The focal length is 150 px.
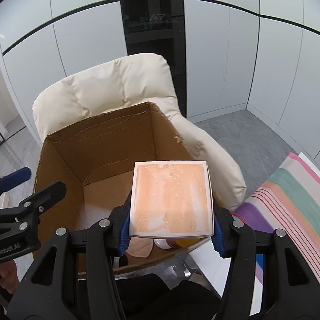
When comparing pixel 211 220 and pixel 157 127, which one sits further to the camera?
pixel 157 127

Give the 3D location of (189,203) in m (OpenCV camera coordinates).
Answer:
(0.017, 0.026, 0.087)

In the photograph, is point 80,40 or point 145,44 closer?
point 80,40

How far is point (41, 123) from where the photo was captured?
36.9 cm

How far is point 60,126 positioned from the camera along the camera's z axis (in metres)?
0.405

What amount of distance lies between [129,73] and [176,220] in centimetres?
50.1

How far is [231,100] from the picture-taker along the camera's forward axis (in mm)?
1231

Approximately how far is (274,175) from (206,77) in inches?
35.74

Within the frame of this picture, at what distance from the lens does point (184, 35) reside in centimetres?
69.4

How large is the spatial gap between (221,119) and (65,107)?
4.118 ft

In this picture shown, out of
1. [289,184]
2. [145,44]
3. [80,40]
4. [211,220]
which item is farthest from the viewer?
[145,44]

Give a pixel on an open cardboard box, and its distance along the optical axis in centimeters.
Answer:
(110,138), 37.0 centimeters

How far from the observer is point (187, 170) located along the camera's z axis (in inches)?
3.85

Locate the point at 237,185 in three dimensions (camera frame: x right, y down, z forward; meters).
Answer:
(0.174, 0.060, 0.309)

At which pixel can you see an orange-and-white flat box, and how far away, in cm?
[171, 197], 9.0 cm

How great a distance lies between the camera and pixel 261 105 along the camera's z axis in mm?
1150

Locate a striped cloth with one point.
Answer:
(317, 212)

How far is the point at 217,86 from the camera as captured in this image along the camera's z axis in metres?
1.068

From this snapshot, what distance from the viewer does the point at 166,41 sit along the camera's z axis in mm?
697

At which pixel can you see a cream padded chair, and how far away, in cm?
(119, 84), 46.1 cm

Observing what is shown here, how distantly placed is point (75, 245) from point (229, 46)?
1.297 meters
